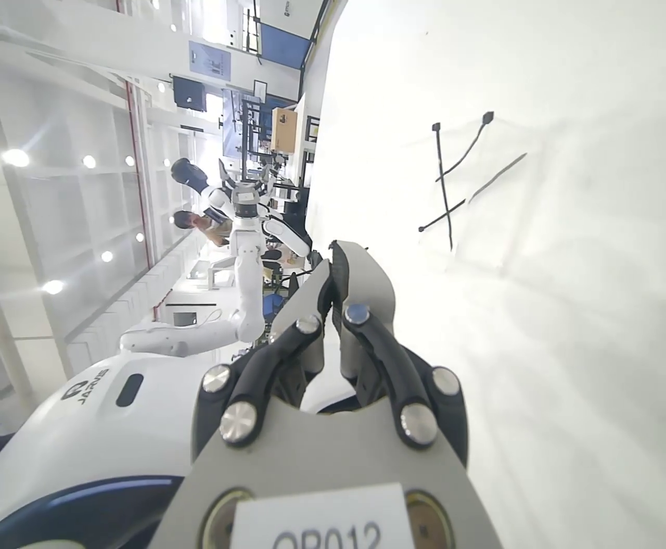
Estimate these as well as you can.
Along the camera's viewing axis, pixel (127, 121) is 480 cm out.
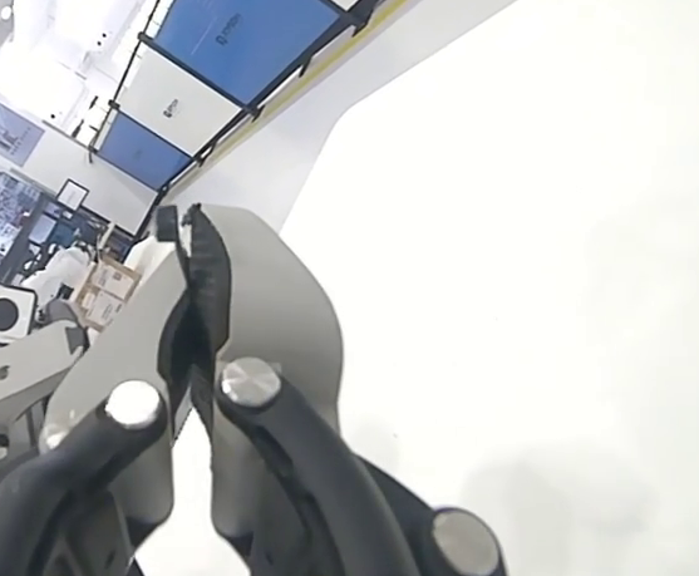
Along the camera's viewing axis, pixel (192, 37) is 361 cm out.
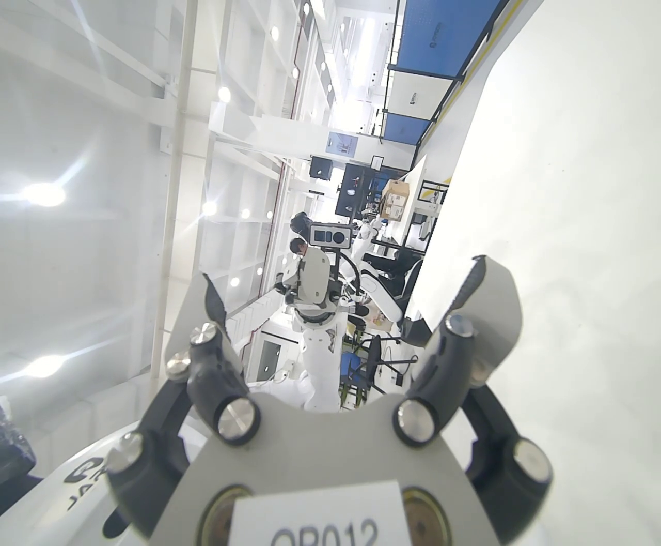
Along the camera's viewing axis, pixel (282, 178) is 581 cm out.
